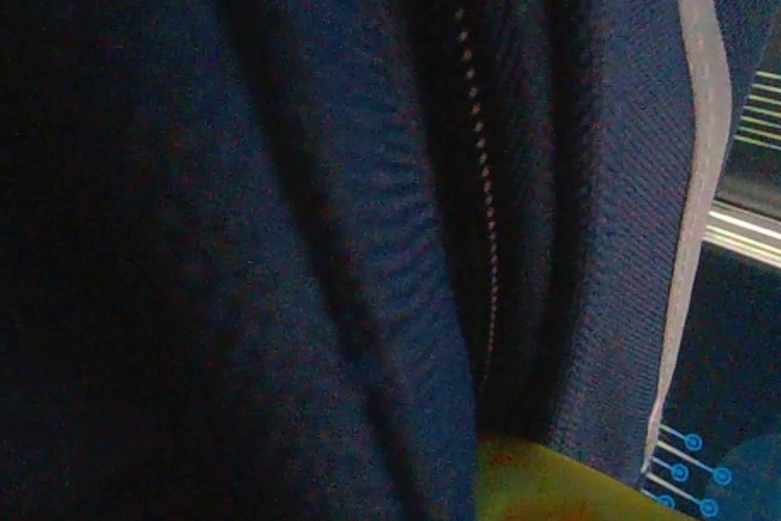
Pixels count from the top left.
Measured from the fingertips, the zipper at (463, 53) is 5.9 cm away.
